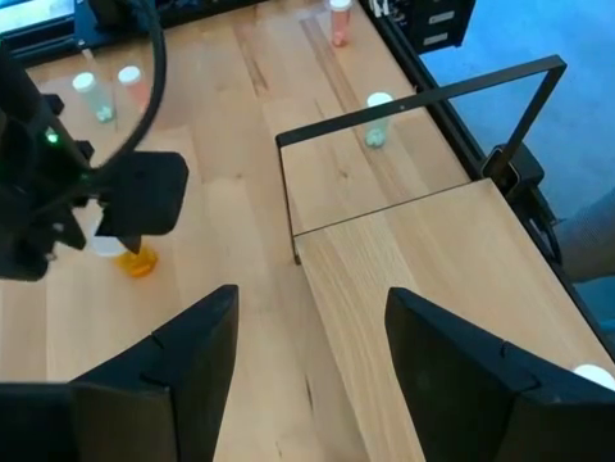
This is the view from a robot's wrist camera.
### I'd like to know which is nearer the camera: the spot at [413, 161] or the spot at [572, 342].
The spot at [572, 342]

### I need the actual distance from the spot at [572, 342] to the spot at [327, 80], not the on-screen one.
39.7cm

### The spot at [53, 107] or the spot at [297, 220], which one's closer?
The spot at [53, 107]

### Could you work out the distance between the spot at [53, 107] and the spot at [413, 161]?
36.1cm

